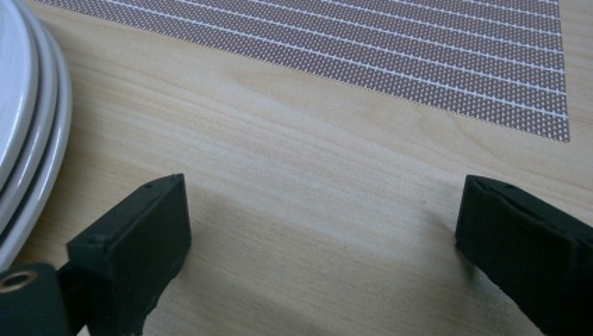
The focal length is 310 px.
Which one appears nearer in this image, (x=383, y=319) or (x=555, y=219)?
(x=555, y=219)

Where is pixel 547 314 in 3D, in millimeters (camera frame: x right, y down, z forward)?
(50, 29, 60)

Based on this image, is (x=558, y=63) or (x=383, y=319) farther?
(x=558, y=63)

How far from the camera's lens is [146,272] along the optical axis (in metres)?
0.065

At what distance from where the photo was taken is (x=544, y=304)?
61mm

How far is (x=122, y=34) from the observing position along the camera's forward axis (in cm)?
14.5

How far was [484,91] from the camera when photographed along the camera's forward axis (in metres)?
0.128

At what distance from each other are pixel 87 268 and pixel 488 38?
0.176 meters

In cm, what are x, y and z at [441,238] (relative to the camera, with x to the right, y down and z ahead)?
(4.7, 2.3, 9.9)

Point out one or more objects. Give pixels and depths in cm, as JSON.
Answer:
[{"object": "placemat", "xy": [420, 56], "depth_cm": 13.8}]

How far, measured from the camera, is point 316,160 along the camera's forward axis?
11.3 centimetres

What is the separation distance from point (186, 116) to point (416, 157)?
91 millimetres

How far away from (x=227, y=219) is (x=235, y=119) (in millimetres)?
41

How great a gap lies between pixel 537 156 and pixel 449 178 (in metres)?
0.037

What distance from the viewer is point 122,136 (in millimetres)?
118

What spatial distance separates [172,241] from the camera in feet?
0.249

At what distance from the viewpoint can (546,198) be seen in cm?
10.5

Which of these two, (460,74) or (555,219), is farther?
(460,74)
